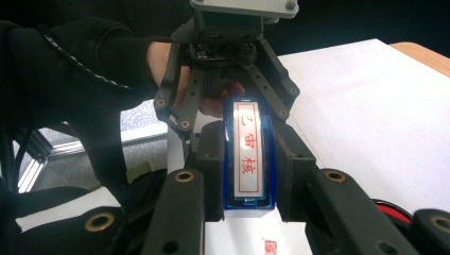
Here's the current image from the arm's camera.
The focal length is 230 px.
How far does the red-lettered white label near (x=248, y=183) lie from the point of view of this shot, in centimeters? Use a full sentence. The depth of the red-lettered white label near (x=248, y=183) is 8.4 cm.
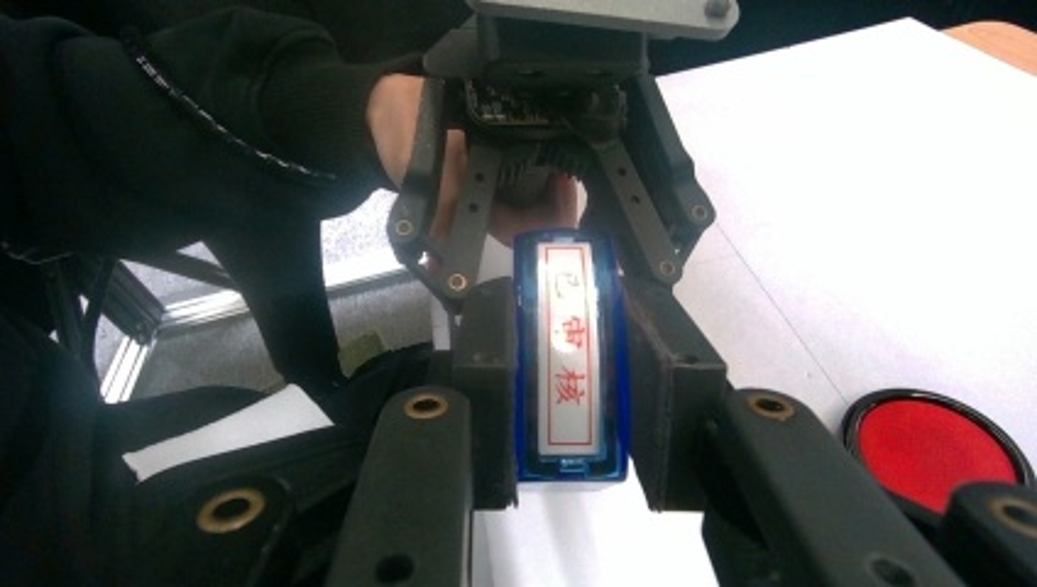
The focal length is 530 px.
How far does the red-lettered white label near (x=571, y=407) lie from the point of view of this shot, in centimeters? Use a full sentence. The depth of the red-lettered white label near (x=571, y=407) is 8.2 cm.
